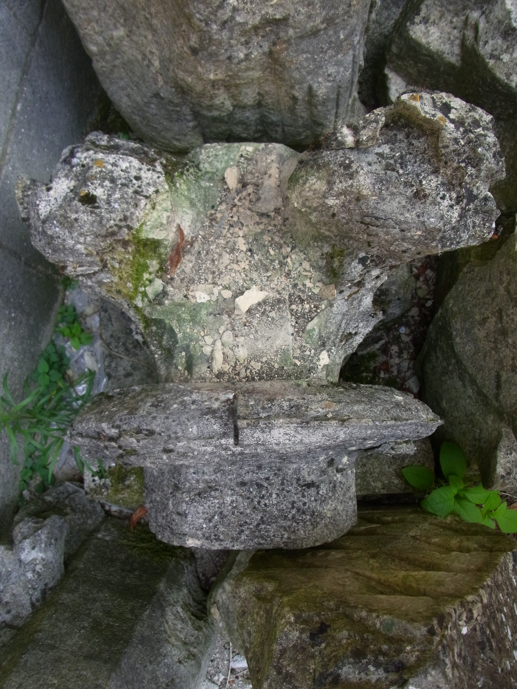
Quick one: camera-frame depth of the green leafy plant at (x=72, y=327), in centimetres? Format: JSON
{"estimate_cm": 82.7}
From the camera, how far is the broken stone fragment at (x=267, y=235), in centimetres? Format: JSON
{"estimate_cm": 60.3}
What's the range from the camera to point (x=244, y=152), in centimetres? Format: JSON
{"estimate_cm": 60.7}
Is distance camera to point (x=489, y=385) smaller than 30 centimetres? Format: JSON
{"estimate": false}
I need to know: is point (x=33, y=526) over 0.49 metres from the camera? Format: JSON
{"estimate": true}
